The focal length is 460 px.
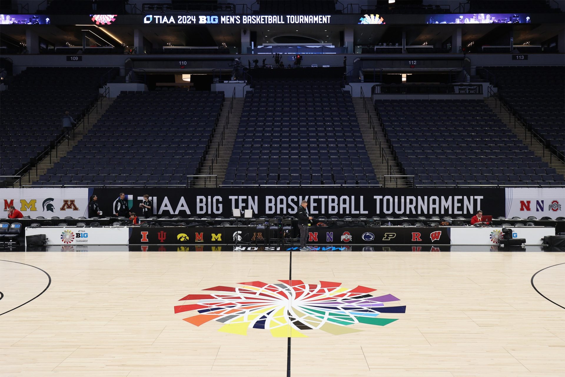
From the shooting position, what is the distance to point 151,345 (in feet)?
20.3

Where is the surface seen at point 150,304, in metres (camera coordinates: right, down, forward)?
(-2.36, 2.08, 8.18)

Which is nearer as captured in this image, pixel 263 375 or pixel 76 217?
pixel 263 375

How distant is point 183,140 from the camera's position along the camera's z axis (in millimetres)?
21594

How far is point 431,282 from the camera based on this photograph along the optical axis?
9875 mm

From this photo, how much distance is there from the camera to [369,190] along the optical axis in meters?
17.1

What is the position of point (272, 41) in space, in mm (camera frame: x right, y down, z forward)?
(-725, -10815, 33750)

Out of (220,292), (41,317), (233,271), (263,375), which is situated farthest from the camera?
(233,271)

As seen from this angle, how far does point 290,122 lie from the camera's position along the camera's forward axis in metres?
23.5

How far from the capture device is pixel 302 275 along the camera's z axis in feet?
34.9

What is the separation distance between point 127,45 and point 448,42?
24.4 metres

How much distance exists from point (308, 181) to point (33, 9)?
26281 millimetres

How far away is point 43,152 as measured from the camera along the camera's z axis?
2141 cm

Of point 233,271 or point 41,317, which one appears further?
point 233,271

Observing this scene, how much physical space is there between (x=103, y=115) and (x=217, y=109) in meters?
6.06

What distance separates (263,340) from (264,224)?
28.8ft

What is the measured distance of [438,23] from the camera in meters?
29.4

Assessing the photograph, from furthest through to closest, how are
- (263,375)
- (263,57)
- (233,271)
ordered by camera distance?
1. (263,57)
2. (233,271)
3. (263,375)

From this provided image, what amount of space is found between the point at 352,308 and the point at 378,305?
1.75 ft

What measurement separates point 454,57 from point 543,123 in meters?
8.19

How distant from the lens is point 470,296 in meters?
8.73

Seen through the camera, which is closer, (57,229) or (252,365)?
(252,365)

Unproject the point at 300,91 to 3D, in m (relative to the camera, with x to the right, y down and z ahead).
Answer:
(1.05, -5.72, 27.16)
